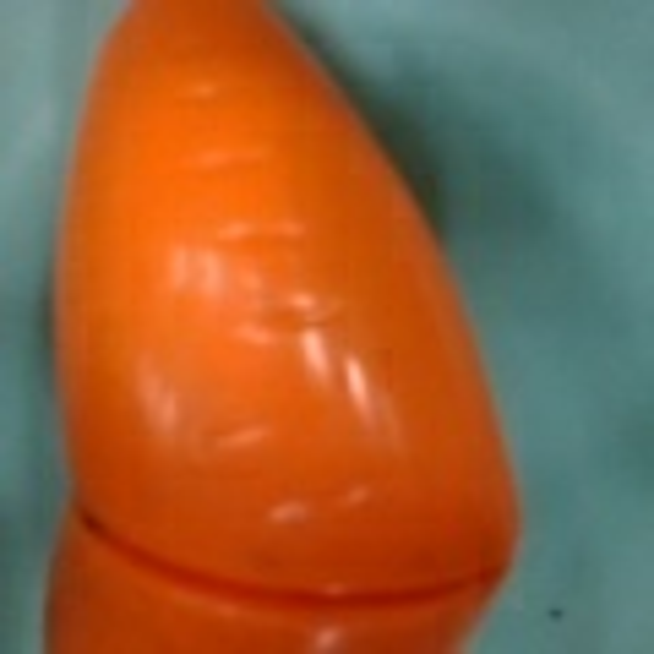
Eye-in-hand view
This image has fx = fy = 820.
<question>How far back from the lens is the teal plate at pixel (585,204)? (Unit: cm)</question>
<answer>8.8 centimeters</answer>
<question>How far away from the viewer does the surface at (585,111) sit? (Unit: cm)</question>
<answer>8.5 centimeters</answer>
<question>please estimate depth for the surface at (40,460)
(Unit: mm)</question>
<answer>88 millimeters</answer>
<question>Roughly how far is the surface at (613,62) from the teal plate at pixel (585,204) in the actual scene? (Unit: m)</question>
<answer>0.014 meters</answer>
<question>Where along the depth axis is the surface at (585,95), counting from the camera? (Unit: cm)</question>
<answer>8.4 centimeters</answer>
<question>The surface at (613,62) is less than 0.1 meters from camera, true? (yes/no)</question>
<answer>yes</answer>
